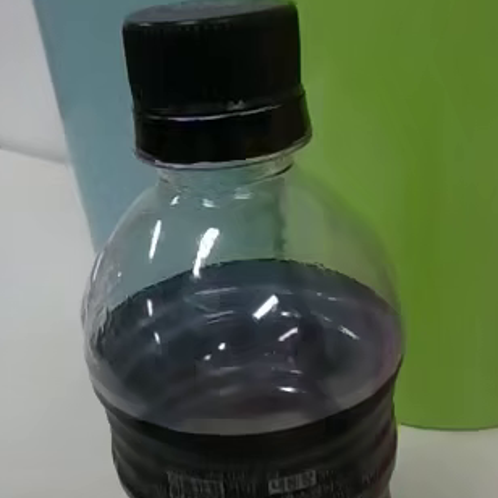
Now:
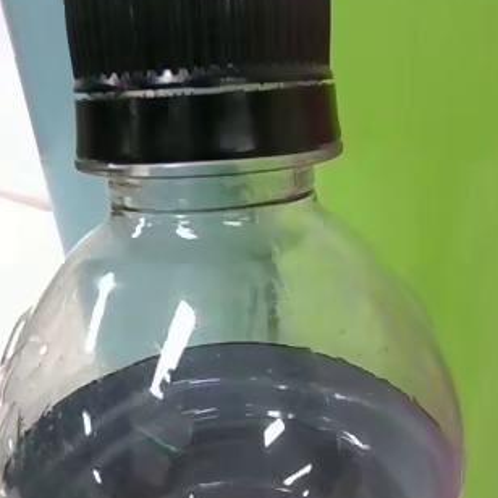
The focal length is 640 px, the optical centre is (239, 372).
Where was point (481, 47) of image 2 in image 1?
out of view
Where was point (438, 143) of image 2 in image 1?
[439, 31]
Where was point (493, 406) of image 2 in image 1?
[494, 304]
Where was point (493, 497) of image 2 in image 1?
[495, 399]
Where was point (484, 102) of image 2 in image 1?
out of view
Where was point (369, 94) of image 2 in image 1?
out of view
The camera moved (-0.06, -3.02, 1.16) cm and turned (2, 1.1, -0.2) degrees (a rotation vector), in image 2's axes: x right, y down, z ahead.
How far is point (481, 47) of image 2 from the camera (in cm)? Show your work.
Match in image 1: out of view, so can't triangulate
Depth ≈ 16.8 cm
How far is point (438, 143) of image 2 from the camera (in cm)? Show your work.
Match in image 1: (439, 31)
Lens distortion: too large to triangulate
Depth ≈ 18.6 cm
